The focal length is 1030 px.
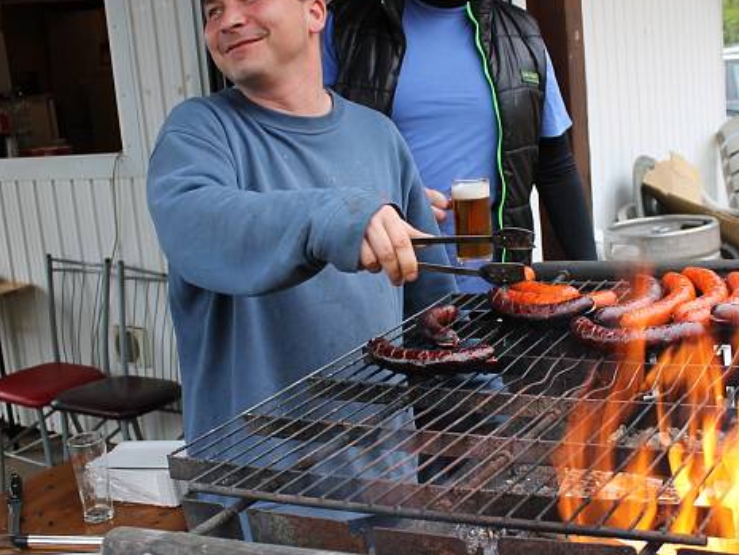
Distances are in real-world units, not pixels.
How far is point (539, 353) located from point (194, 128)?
92 cm

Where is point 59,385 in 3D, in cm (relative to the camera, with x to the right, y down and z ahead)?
(-170, 59, 580)

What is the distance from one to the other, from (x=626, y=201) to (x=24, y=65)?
13.8 feet

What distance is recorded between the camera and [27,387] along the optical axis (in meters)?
5.81

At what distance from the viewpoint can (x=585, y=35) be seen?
18.4 feet

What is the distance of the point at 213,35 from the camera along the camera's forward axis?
2.28 m

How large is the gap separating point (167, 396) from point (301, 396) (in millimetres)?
3518

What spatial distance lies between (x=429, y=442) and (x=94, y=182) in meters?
4.98

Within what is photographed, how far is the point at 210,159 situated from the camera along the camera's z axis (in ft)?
6.93

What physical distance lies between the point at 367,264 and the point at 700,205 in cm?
476

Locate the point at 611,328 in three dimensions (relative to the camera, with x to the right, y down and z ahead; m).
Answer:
(0.54, 0.11, 2.30)

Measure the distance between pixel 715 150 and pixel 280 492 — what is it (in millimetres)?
7237

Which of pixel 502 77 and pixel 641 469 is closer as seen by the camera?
pixel 641 469

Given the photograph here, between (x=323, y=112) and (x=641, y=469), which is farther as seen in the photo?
(x=323, y=112)

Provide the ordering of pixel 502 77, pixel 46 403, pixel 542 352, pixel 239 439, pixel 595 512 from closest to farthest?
pixel 595 512 → pixel 239 439 → pixel 542 352 → pixel 502 77 → pixel 46 403

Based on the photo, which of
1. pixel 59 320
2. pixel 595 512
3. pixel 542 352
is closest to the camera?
pixel 595 512

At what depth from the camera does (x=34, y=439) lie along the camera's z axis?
7009mm

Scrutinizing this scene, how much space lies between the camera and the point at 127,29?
599 centimetres

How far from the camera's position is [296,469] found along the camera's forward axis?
1.81 m

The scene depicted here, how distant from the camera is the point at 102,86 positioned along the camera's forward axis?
660 centimetres

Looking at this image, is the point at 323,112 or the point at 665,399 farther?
the point at 323,112

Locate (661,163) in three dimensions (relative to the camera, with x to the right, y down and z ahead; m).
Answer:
(1.80, -0.70, 6.26)

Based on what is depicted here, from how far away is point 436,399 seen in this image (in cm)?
212
